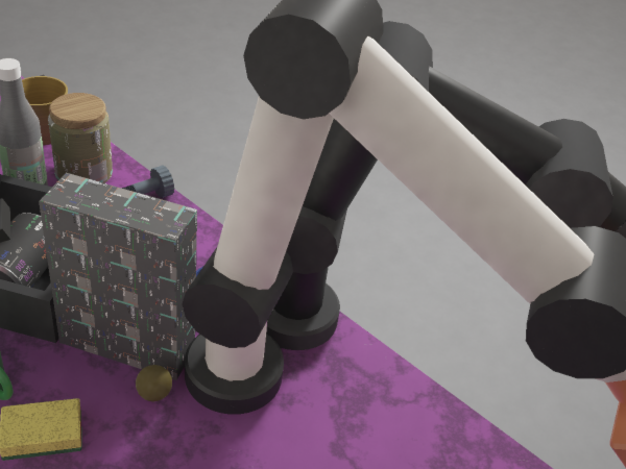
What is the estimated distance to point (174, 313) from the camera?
91.4 cm

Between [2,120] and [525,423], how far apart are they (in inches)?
54.12

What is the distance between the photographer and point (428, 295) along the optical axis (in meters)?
2.21

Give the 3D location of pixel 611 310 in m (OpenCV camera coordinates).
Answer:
(0.238, 0.060, 0.650)

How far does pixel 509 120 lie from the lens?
2.735ft

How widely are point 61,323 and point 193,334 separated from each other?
162 millimetres

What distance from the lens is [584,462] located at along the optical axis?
6.091ft

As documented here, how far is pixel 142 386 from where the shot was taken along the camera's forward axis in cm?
94.0

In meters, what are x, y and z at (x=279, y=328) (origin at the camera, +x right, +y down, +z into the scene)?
(-0.043, 0.120, 1.028)

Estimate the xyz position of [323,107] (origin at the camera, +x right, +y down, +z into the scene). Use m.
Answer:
(0.009, -0.104, 0.665)

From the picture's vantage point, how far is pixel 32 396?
37.47 inches

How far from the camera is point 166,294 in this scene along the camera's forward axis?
2.947 ft

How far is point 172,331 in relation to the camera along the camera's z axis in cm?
93.5

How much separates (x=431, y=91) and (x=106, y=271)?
405mm

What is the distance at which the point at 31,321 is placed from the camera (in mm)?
1000

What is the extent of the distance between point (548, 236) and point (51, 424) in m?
0.57
